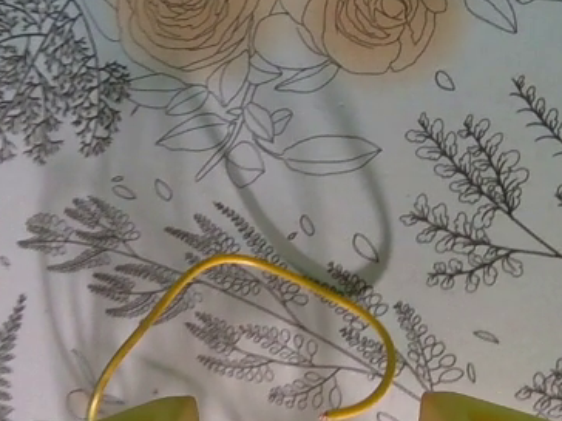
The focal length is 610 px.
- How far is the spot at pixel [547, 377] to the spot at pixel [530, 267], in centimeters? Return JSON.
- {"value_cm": 2.1}
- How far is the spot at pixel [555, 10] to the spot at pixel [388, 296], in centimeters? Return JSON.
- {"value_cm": 6.4}
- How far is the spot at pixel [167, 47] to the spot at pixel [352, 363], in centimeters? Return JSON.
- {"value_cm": 8.0}
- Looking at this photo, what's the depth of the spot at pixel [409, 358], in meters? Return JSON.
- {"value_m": 0.123}
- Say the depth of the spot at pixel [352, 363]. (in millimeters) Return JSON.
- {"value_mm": 127}
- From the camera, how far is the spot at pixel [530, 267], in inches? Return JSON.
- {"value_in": 4.5}
